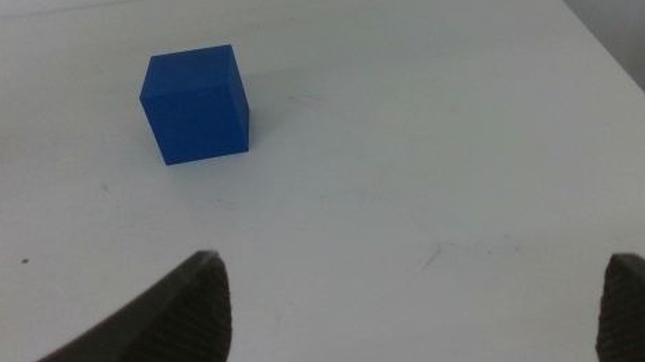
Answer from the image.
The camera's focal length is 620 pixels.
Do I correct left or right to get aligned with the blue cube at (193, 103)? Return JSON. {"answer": "left"}
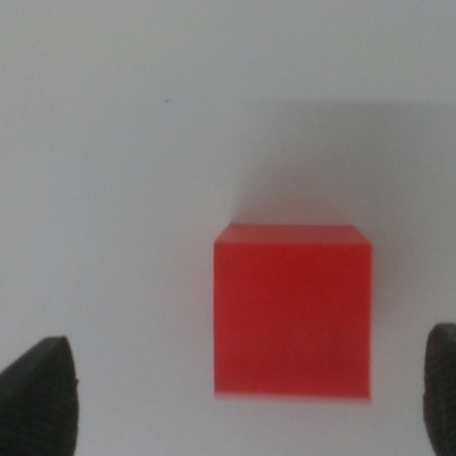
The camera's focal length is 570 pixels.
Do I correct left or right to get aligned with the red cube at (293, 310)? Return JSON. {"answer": "right"}
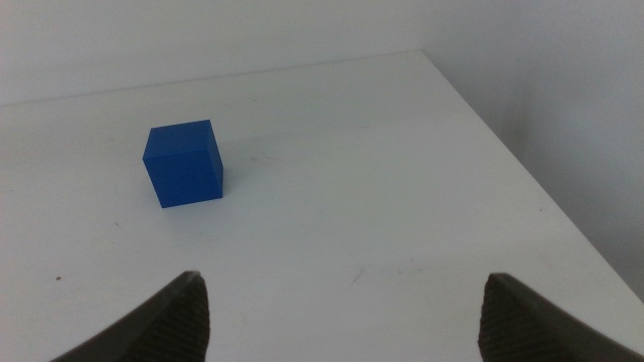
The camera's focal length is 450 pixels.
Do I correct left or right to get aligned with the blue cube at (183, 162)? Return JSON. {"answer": "left"}
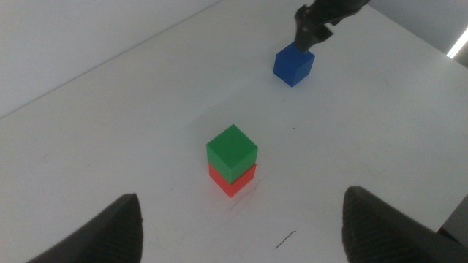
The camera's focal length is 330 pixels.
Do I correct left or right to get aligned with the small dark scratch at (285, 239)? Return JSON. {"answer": "right"}
